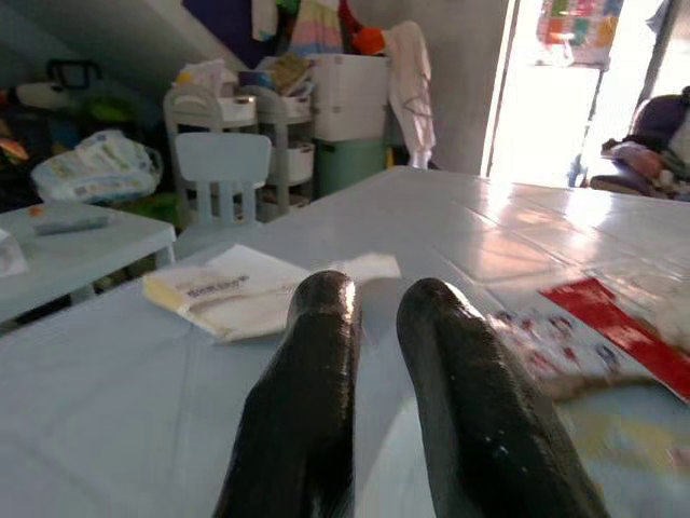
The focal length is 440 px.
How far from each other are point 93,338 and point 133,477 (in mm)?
116

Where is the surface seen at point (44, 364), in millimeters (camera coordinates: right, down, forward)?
(-167, 59, 239)

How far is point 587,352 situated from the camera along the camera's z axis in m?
0.259

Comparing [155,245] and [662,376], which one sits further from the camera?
[155,245]

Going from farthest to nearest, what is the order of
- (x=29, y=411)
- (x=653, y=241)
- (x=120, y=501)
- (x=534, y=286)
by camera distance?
1. (x=653, y=241)
2. (x=534, y=286)
3. (x=29, y=411)
4. (x=120, y=501)

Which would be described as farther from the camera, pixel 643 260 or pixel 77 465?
pixel 643 260

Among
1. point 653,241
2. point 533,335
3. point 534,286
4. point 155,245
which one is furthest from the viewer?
point 155,245

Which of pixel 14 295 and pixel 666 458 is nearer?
pixel 666 458

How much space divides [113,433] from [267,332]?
97mm

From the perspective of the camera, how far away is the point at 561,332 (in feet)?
0.909

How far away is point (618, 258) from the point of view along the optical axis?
1.458ft

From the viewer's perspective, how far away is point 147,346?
0.843 feet

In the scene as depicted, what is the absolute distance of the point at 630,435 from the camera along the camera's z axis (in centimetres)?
20.4

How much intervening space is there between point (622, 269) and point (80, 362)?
17.62 inches

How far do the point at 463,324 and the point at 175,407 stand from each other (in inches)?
7.25

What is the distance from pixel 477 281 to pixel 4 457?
0.322m

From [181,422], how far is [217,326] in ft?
0.239

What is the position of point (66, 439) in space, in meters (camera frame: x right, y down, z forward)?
(-0.126, 0.081, 0.193)

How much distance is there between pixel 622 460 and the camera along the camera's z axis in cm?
18.5

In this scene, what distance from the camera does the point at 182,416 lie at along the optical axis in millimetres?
210

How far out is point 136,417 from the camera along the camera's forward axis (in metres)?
0.207

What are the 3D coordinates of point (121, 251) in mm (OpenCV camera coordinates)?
(-548, -12, 1047)

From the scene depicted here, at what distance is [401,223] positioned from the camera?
1.673 feet
